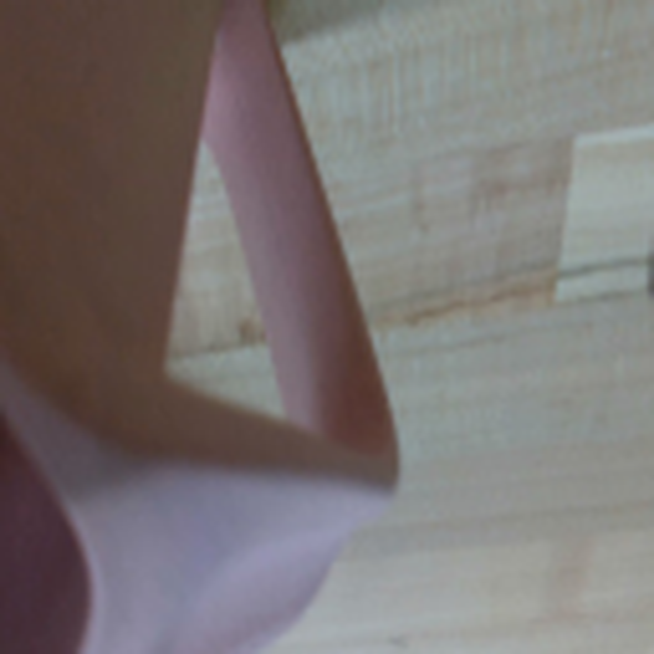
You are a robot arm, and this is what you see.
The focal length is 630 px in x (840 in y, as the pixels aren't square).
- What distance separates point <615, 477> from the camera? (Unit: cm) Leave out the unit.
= 19.1
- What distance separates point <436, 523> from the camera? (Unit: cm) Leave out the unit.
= 20.0
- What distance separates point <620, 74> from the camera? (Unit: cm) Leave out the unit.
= 12.9
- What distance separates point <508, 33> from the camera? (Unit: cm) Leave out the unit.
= 12.4
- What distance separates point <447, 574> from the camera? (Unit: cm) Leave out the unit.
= 21.3
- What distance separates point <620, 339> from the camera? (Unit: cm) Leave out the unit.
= 16.4
